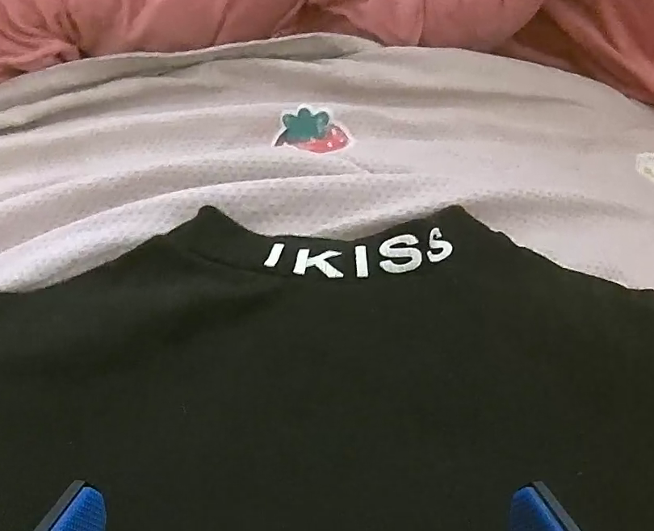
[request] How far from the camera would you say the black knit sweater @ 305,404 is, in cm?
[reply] 17.7 cm
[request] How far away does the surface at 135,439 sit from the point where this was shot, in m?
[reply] 0.160 m
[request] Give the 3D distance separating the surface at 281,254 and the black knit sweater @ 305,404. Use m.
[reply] 0.086 m
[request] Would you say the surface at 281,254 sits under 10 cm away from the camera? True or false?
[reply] false
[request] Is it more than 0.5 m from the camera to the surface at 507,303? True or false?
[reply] false
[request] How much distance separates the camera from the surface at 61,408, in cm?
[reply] 16.6 cm
